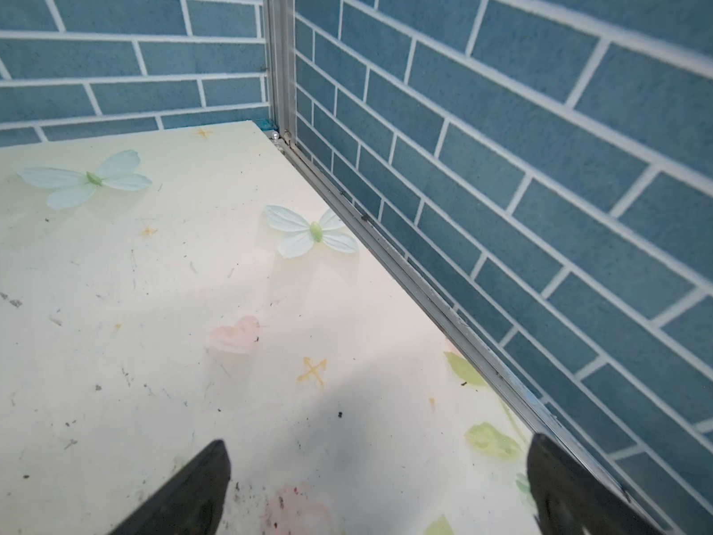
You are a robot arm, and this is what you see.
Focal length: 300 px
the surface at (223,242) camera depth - 12.3 inches
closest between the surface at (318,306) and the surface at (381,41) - the surface at (318,306)
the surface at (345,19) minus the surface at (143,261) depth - 3.0 inches
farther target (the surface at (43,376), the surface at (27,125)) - the surface at (27,125)
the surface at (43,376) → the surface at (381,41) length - 15.3 inches
